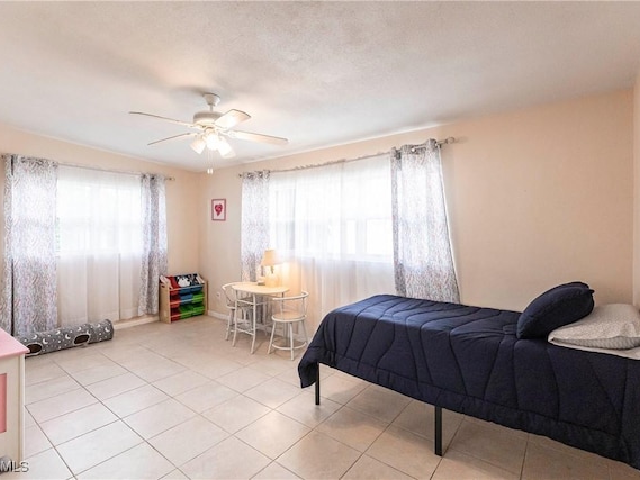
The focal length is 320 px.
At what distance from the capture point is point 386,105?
8.85 ft

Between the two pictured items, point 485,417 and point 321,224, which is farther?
point 321,224

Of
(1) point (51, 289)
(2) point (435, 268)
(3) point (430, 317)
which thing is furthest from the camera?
(1) point (51, 289)

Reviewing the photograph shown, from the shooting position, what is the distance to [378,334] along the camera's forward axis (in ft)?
7.79

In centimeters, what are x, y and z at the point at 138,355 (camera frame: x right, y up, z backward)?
(-209, -133, -363)

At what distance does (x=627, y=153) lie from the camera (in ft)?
7.74

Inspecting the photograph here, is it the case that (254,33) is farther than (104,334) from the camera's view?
No

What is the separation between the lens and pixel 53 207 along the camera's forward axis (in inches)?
146

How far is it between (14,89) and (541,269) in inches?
173

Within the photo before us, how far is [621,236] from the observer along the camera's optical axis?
2.40 m

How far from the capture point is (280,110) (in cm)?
281

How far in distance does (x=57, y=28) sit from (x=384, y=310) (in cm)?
274

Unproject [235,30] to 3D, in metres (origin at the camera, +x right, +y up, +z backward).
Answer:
(-0.45, 1.11, -1.68)

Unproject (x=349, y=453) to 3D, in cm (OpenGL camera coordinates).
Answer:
(19, -138, -208)

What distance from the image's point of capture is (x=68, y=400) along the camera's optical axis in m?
2.63

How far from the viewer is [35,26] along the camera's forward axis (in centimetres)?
164

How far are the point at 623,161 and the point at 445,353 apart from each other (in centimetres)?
191

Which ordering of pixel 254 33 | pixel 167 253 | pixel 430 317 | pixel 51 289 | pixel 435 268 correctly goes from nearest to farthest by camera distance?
pixel 254 33 < pixel 430 317 < pixel 435 268 < pixel 51 289 < pixel 167 253

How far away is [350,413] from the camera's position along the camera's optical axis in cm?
255

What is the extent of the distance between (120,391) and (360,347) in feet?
7.17

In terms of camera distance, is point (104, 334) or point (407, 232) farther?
point (104, 334)

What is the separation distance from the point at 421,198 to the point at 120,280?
4.19m

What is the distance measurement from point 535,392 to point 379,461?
3.28 feet
